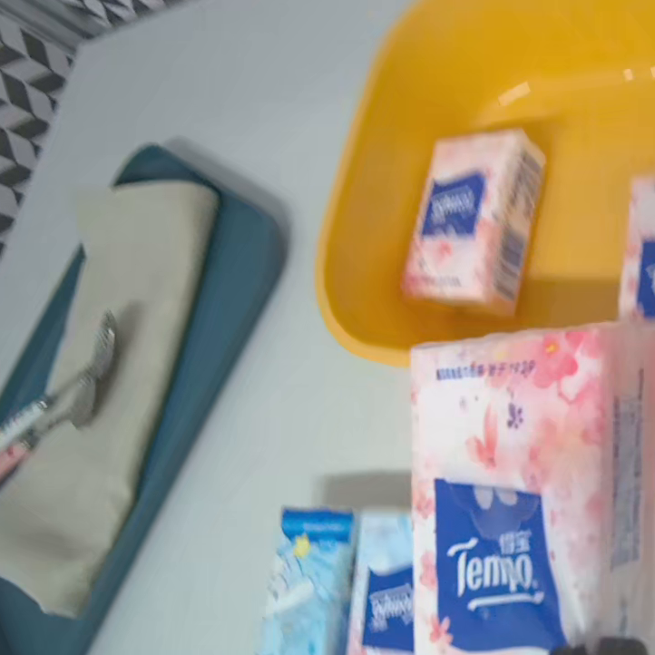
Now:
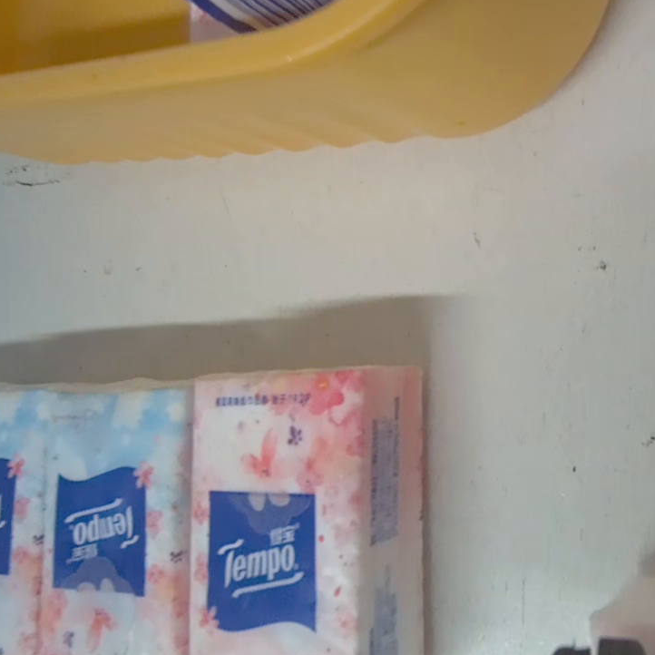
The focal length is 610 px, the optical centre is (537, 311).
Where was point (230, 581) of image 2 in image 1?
out of view
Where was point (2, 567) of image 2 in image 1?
[413, 652]
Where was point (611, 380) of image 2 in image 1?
out of view
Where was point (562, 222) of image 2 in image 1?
out of view
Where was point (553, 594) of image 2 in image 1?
out of view
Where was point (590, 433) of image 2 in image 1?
out of view
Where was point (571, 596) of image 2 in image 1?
out of view
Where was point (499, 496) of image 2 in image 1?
out of view
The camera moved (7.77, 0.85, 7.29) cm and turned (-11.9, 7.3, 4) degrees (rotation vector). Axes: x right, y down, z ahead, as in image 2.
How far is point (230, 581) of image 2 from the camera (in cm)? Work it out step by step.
Match in image 1: out of view, so can't triangulate
Depth ≈ 13.8 cm
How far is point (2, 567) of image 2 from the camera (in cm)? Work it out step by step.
Match in image 1: (413, 652)
Lens distortion: small, but non-square pixels can throw off triangulation
Depth ≈ 16.7 cm
